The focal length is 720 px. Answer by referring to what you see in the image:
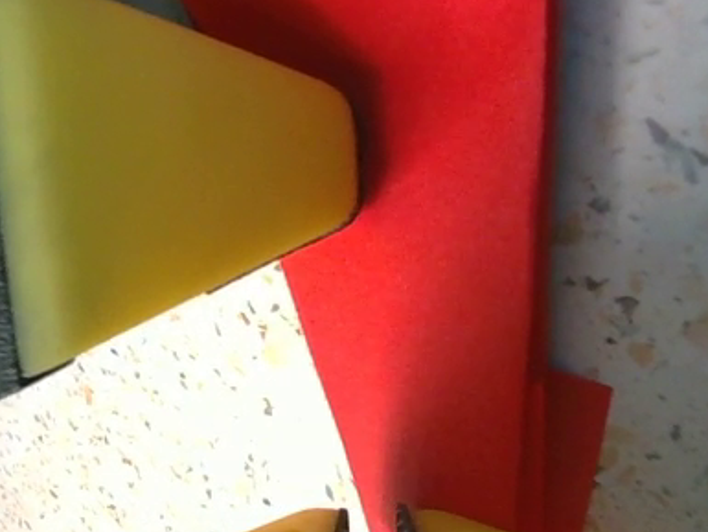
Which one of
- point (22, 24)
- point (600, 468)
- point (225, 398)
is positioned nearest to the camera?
point (22, 24)

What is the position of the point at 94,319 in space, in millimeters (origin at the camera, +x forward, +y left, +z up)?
(63, 23, -5)

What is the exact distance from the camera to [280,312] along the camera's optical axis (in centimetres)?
11.0

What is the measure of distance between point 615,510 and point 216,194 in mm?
56

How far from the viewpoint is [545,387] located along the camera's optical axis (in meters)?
0.081

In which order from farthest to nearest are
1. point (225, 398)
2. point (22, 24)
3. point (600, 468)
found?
point (225, 398) > point (600, 468) > point (22, 24)

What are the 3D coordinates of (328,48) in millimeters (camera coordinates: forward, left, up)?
(84, 3, 25)

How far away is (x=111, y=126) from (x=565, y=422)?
57mm

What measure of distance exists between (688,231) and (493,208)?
0.76 inches

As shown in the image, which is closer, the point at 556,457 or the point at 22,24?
the point at 22,24

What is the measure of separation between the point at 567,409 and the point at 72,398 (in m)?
0.135

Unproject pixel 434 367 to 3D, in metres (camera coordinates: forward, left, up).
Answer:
(0.088, -0.010, -0.012)

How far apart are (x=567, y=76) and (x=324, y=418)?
65 millimetres

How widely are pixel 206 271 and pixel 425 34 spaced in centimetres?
3.3

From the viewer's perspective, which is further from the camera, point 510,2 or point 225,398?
point 225,398

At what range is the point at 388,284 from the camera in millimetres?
89

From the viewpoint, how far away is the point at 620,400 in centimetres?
7.6

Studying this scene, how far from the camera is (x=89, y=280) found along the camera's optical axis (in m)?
0.063

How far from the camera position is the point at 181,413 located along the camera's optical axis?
142 mm

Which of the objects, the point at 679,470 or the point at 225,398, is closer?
the point at 679,470

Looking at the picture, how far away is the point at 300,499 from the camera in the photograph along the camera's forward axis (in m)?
0.123

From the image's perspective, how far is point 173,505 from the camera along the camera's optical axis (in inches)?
6.20

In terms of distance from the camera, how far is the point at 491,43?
2.79 inches
